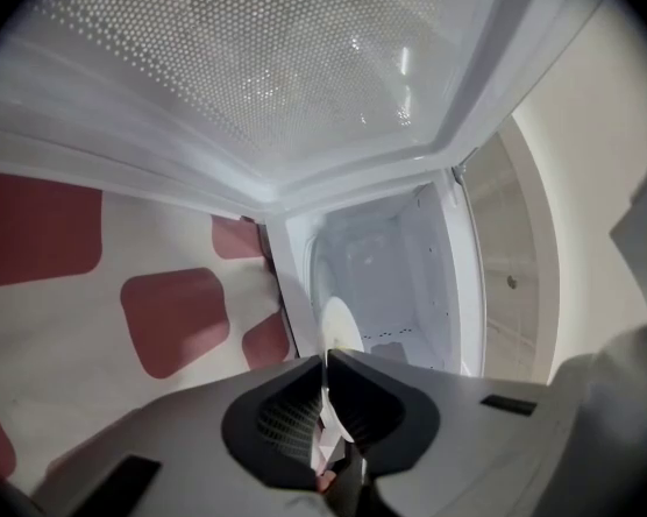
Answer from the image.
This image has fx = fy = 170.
Operator: Depth of point [362, 181] from the viewer?
1) 56.9 centimetres 2) 30.0 centimetres 3) 15.8 centimetres
Robot: 3
Operator: distance from camera to point [461, 268]?
1) 16.5 centimetres 2) 23.3 centimetres 3) 32.8 centimetres
Robot: 1
Operator: Which of point [385, 217] and point [372, 360] is at the greater distance from the camera?
1) point [385, 217] 2) point [372, 360]
Robot: 1
Operator: Looking at this photo, what's the depth of point [289, 383]?
1) 2.1 centimetres 2) 6.9 centimetres 3) 3.2 centimetres 4) 4.7 centimetres
Robot: 2
